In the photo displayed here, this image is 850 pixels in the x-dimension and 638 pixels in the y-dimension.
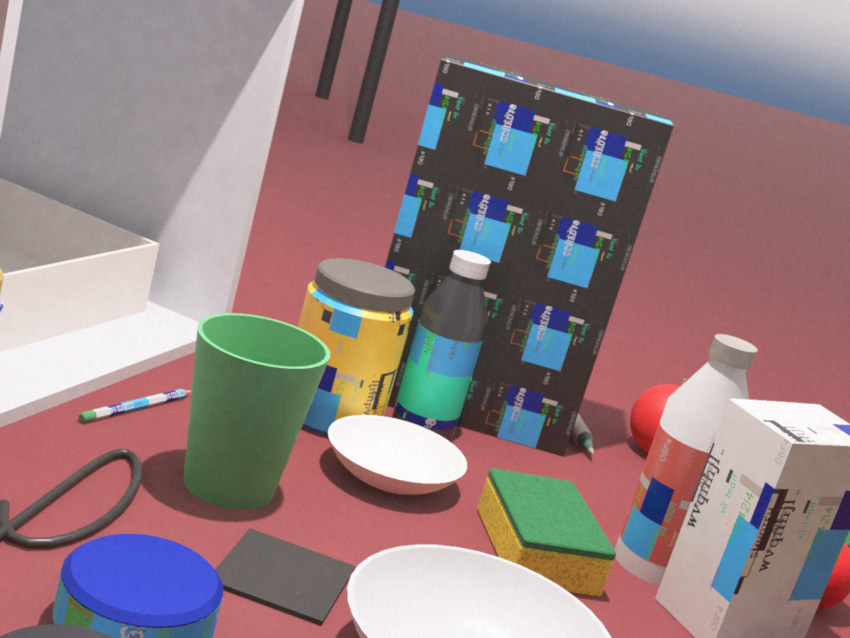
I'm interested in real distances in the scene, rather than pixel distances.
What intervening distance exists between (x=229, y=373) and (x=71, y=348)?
9.45 inches

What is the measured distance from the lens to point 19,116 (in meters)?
1.12

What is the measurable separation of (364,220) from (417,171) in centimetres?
64.6

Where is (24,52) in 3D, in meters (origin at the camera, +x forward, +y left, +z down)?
(1.101, 0.357, -0.237)

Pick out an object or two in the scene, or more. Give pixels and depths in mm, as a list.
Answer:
- box (536, 228): 994 mm
- cup (248, 405): 778 mm

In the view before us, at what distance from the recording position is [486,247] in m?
1.00

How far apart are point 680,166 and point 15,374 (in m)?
2.28

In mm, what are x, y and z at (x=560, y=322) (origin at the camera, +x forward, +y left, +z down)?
(1015, -111, 3)

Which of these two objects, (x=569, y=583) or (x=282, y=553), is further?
(x=569, y=583)

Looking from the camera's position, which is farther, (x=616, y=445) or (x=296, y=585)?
(x=616, y=445)

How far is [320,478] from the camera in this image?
0.89 meters

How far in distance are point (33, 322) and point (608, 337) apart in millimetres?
703

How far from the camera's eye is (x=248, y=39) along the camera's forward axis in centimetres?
101.4

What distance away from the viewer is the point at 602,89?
4250mm

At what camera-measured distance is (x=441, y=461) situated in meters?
0.94

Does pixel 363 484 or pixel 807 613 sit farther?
pixel 363 484

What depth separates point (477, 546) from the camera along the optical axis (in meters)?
0.85

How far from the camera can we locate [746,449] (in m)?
0.79
